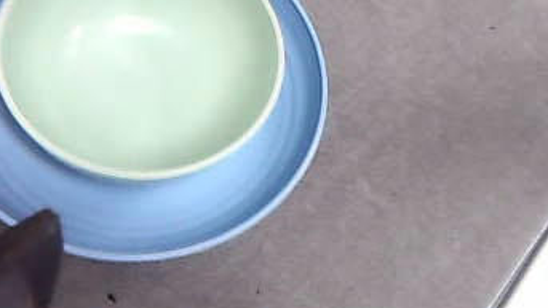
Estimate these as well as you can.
Question: Would the NumPy slice img[:, img.shape[1] // 2:] include the part of the blue plate located at <115, 219>?
Answer: No

Question: A card covers exactly one half of the image, left or right. Which half must it be if the part of the green bowl located at <139, 43> is showing?
Answer: Right

